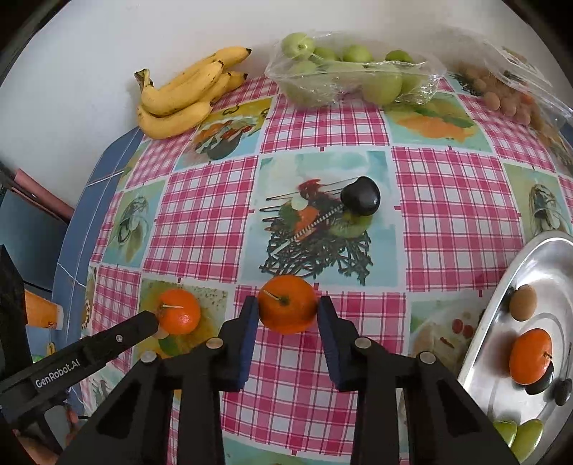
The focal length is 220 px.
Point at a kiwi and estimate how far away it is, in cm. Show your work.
Location: (351, 225)
Edge pixels: (334, 222), (367, 228)
Apparent span = √((367 − 334)² + (228 − 222)²) = 34 px
Real span ≈ 2.5 cm
Distance = focal length × real span ÷ apparent span = 220 × 2.5 ÷ 34 = 16.2 cm
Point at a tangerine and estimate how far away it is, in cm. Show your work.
Location: (287, 299)
Edge pixels: (287, 274), (287, 334)
Apparent span = 334 − 274 = 60 px
Real span ≈ 3.6 cm
Distance = focal length × real span ÷ apparent span = 220 × 3.6 ÷ 60 = 13.2 cm
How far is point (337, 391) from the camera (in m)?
0.12
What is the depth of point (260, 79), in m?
0.28
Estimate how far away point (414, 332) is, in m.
0.12
